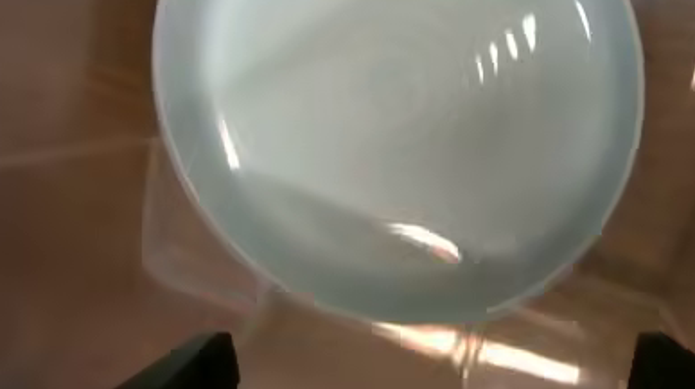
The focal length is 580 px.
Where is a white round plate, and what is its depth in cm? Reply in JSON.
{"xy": [399, 77], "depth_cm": 21.6}
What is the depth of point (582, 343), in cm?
24.7
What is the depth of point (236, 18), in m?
0.227
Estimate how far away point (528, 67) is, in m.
0.199
